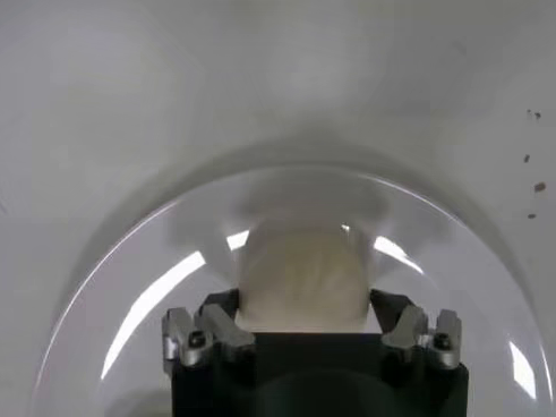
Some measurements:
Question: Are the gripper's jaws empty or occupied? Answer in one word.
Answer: Occupied

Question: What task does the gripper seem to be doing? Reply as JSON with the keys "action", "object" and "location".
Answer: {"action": "picking up or placing", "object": "pale, rounded, bun-like item", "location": "plate"}

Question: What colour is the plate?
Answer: White

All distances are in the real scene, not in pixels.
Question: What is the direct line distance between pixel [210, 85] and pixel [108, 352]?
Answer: roughly 18.1 cm

